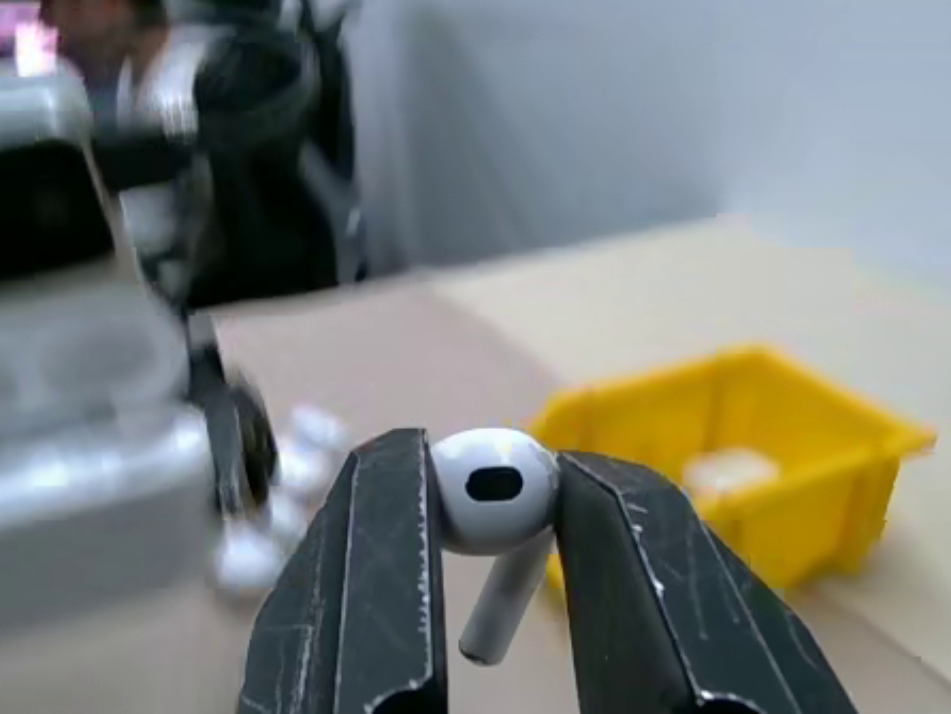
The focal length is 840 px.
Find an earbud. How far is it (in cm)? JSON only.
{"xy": [497, 480], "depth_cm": 9.6}
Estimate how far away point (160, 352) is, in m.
0.166
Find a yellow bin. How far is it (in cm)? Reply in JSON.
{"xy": [807, 523], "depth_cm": 35.4}
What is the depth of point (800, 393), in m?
0.433
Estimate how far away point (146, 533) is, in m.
0.124
